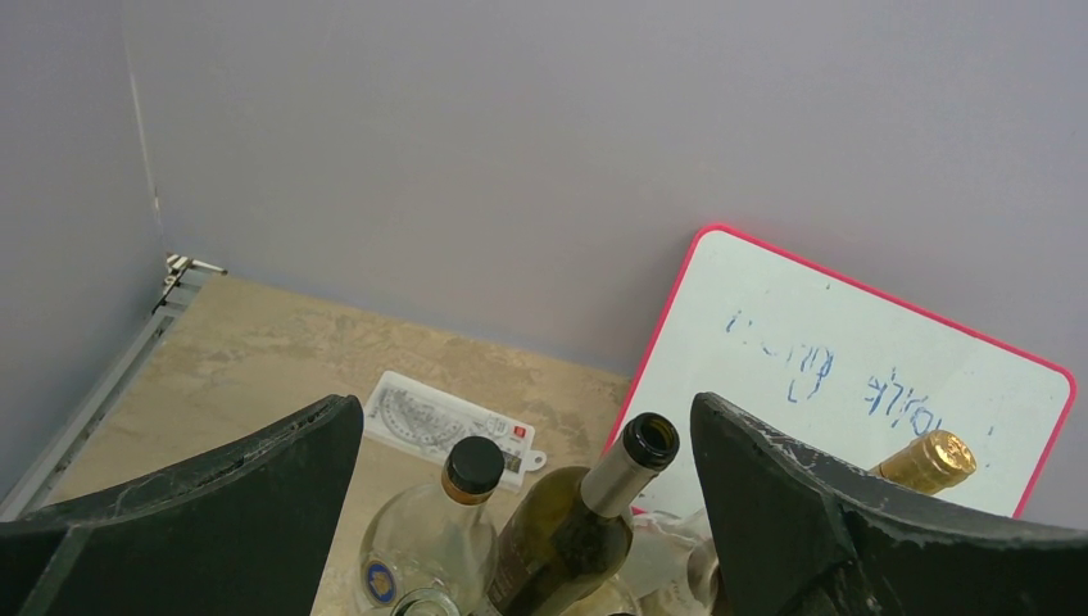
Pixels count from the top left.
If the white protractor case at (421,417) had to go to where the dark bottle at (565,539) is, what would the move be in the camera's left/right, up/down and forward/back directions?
right: 14.2 cm / down: 2.5 cm / back: 24.5 cm
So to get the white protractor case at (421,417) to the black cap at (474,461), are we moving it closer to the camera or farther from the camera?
closer
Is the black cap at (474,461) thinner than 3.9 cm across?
yes
